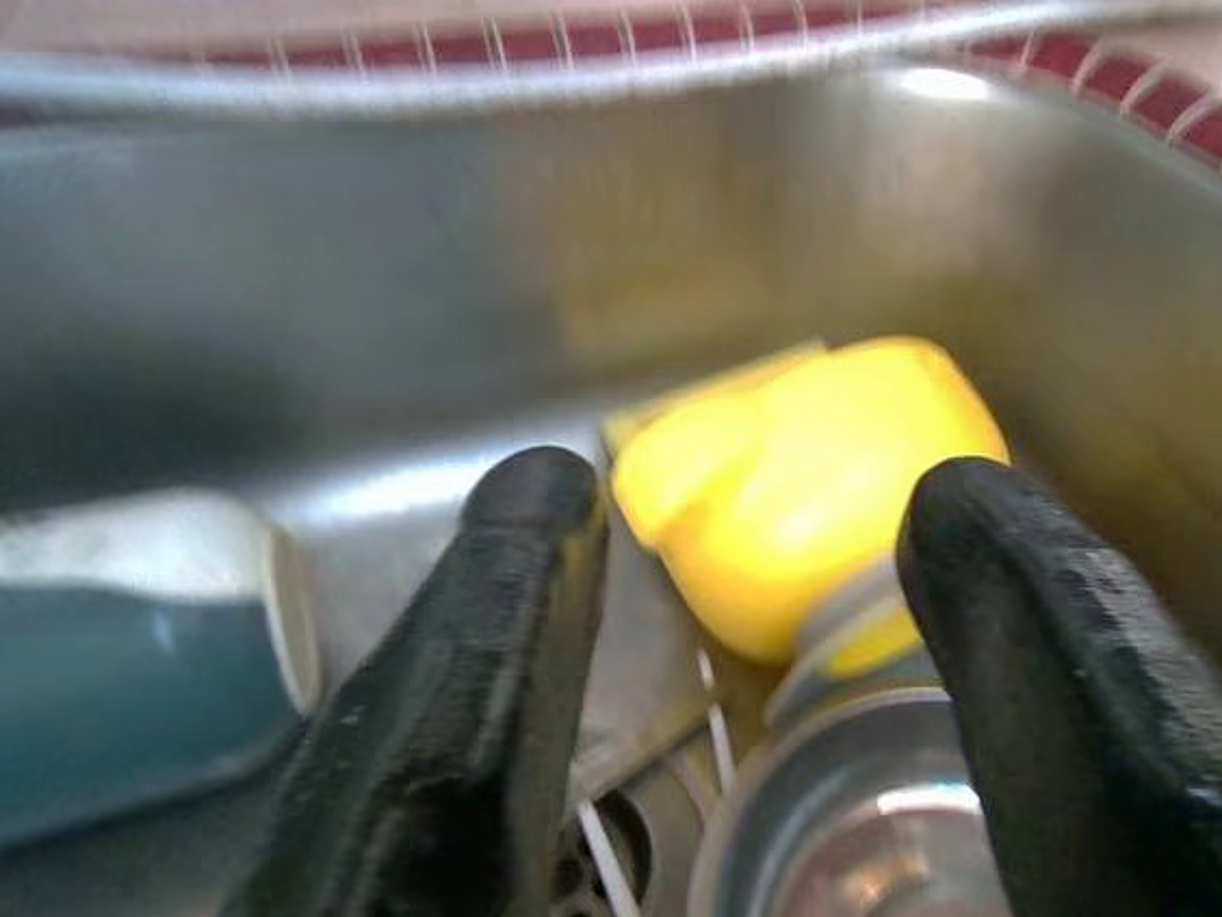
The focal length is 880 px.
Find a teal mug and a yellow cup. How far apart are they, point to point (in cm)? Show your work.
Teal mug: pixel (124, 653), depth ~ 20.1 cm
Yellow cup: pixel (796, 467), depth ~ 21.5 cm
Offset across the image ~ 16.3 cm
Depth offset = 21.5 - 20.1 = 1.4 cm
Distance = sqrt(offset across the image**2 + depth offset**2) = sqrt(16.3**2 + 1.4**2) = 16.4 cm
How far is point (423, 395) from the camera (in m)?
0.29
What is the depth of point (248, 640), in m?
0.21
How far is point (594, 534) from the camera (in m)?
0.09
